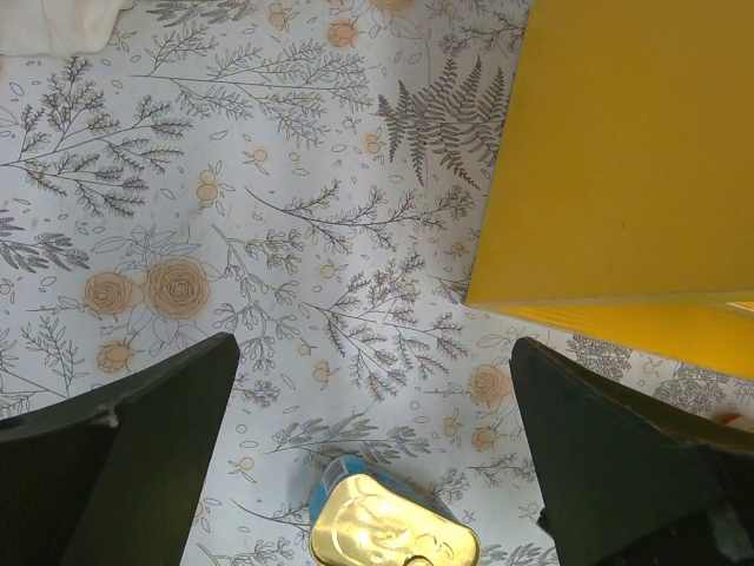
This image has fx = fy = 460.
To drag the white cloth at 61,28 toward the middle of the image, which side of it do you hold, right or left? Answer: Right.
Which thirds line could the white cloth at 61,28 reach without crossing the centre of the frame: right or left? Answer: Left.
